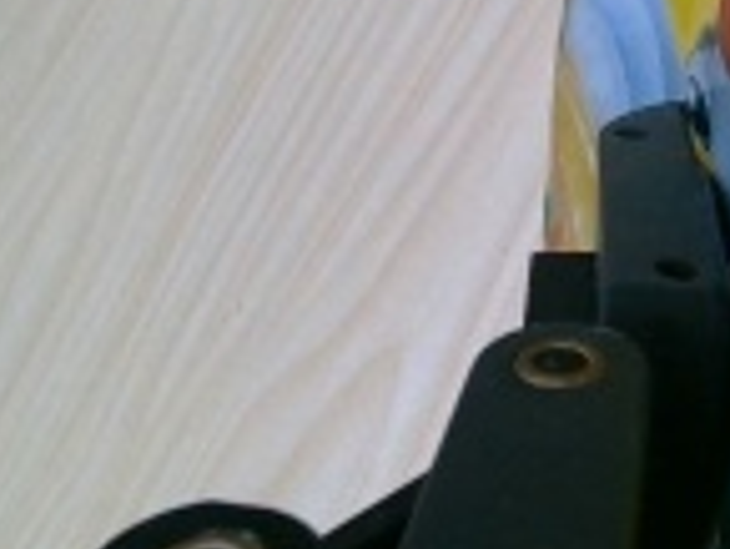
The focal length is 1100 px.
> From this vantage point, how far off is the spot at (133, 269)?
29 cm
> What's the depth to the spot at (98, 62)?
34 cm
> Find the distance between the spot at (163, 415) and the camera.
27 cm
